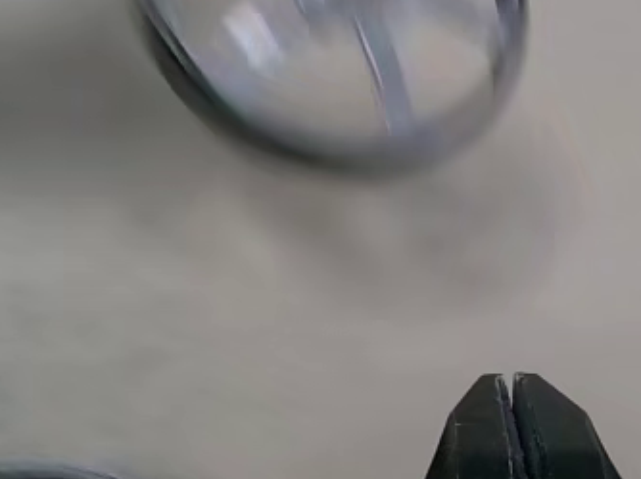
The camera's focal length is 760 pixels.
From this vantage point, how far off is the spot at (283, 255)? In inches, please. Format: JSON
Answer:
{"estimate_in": 6.9}
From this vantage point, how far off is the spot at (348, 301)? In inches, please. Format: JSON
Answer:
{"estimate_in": 6.7}
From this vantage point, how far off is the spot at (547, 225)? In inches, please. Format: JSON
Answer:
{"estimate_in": 7.7}
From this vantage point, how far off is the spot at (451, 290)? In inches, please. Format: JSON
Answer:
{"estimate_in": 7.0}
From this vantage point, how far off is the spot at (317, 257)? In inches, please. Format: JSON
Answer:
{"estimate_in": 7.0}
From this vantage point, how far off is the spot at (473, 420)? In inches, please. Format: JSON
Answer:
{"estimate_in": 3.2}
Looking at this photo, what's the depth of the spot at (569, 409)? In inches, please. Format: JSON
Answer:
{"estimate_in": 3.3}
